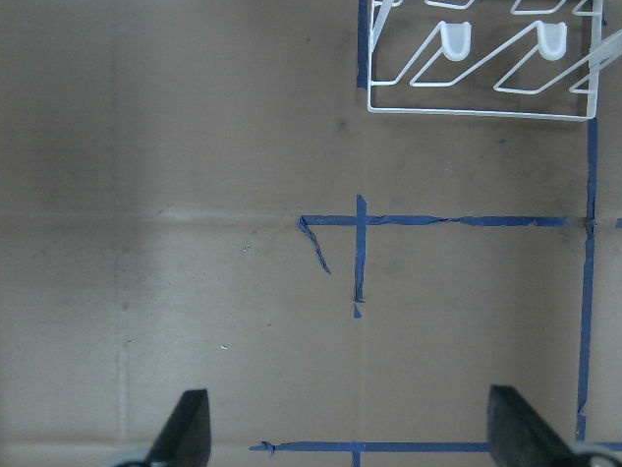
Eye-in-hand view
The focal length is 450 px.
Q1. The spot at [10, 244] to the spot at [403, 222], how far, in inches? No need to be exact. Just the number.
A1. 16

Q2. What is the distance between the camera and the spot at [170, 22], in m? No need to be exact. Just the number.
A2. 0.46

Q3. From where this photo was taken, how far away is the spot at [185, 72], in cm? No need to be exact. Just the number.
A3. 46

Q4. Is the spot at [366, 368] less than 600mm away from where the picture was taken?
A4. yes

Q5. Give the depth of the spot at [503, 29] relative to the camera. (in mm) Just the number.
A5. 458

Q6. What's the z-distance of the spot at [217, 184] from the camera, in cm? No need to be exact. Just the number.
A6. 47

